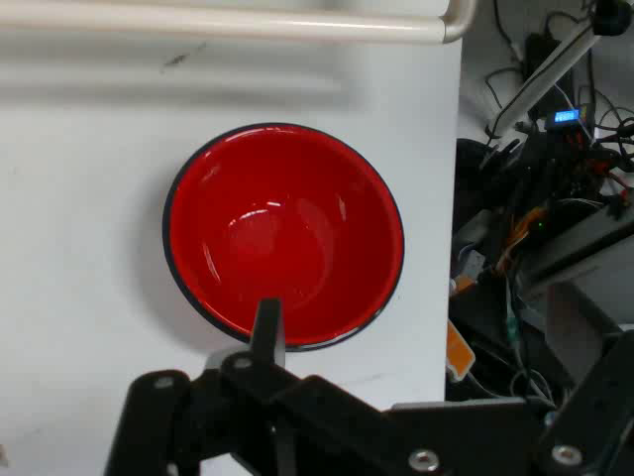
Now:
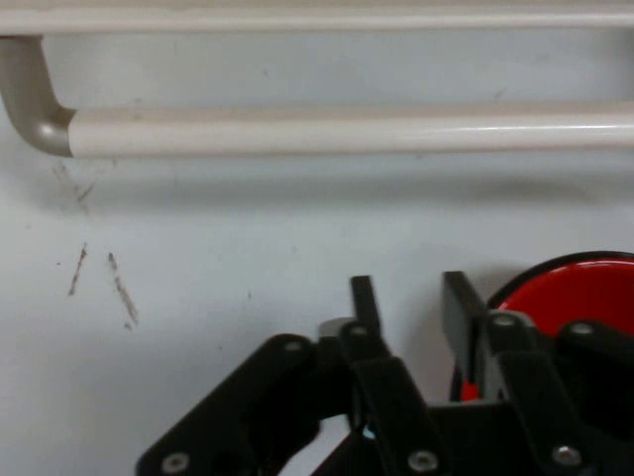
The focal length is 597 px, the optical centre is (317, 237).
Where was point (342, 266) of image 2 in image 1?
[101, 148]
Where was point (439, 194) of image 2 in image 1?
[180, 101]
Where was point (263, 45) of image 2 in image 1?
out of view
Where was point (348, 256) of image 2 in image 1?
[106, 141]
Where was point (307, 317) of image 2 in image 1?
[71, 185]
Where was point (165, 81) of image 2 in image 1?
out of view
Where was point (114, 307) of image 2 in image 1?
out of view
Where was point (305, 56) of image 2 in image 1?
out of view
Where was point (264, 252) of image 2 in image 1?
[35, 137]
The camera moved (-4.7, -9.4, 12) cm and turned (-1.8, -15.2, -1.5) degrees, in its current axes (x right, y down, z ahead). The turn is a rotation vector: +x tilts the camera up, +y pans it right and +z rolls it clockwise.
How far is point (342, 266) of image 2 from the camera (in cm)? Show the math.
In image 1: (101, 148)
Lens distortion: small
With the camera's turn undone = (101, 148) rotated by (1.8, 15.2, 1.5) degrees = (270, 131)
Disparity in y = 131 - 266 = -135 px
Pixels from centre = 131 - 237 = -106 px
Depth = (focal length * move down - pixels from centre * move ahead) / disparity = (597 * (-9.4) - (-106) * 12) / (-135) = (-5611.8 - (-1272)) / (-135) = -4339.8 / (-135) = 32.1 cm
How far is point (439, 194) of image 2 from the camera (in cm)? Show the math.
In image 1: (180, 101)
Lens distortion: small
With the camera's turn undone = (180, 101) rotated by (1.8, 15.2, 1.5) degrees = (344, 83)
Disparity in y = 83 - 194 = -111 px
Pixels from centre = 83 - 237 = -154 px
Depth = (focal length * move down - pixels from centre * move ahead) / disparity = (597 * (-9.4) - (-154) * 12) / (-111) = (-5611.8 - (-1848)) / (-111) = -3763.8 / (-111) = 33.9 cm
